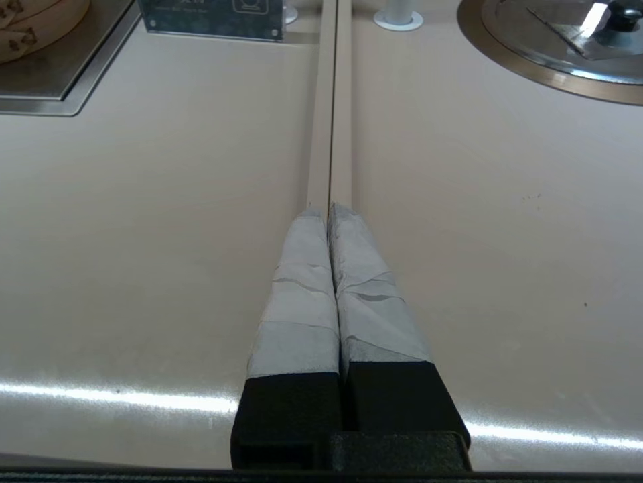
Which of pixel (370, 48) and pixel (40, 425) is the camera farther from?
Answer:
My answer is pixel (370, 48).
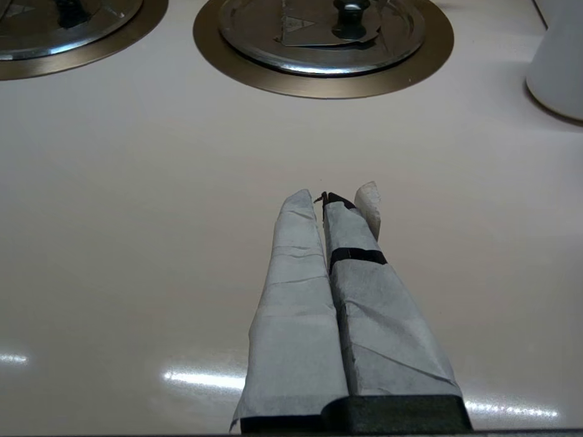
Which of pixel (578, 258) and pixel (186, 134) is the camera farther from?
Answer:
My answer is pixel (186, 134).
